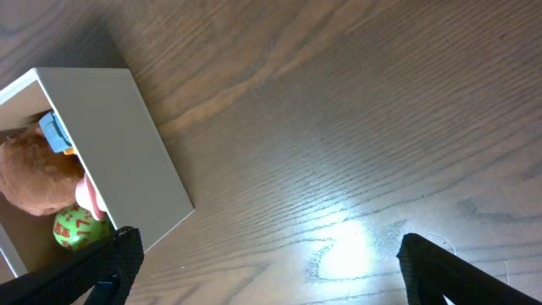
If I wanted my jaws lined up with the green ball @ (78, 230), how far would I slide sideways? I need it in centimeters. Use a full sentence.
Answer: The off-center distance of the green ball @ (78, 230) from the gripper centerline is 22.9 centimeters left.
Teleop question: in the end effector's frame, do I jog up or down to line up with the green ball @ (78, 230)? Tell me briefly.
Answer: The gripper should go down.
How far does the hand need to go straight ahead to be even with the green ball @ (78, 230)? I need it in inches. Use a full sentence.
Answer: The approach-axis offset between the TCP and the green ball @ (78, 230) is 7.2 inches.
